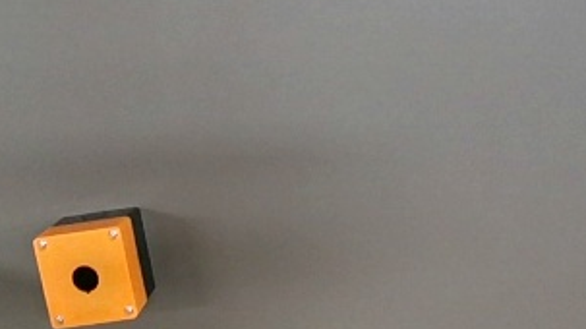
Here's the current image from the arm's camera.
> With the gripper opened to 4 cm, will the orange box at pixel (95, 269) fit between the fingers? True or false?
False
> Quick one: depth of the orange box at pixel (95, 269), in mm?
598 mm
